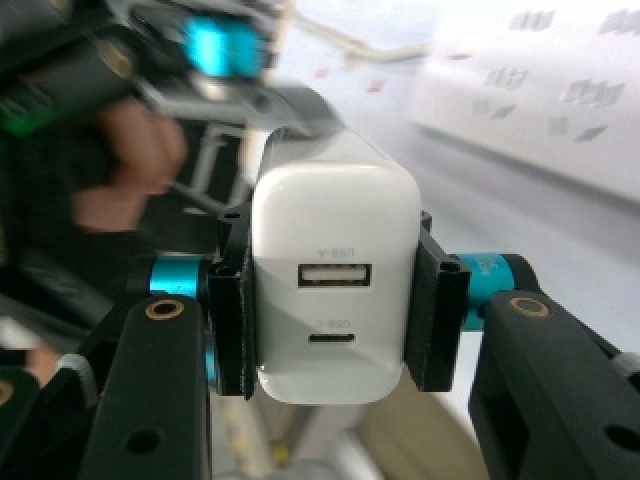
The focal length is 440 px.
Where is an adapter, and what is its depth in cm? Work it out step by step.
Position in the image: (335, 205)
Opposite edges: (255, 267), (413, 267)
Apparent size = 413 - 255 = 158 px
Physical size: about 3.3 cm
Distance = focal length * physical size / apparent size = 440 * 3.3 / 158 = 9.2 cm
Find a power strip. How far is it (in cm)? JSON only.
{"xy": [559, 83], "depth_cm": 16.8}
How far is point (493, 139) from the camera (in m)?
0.19
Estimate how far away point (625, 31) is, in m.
0.15
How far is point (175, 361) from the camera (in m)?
0.06
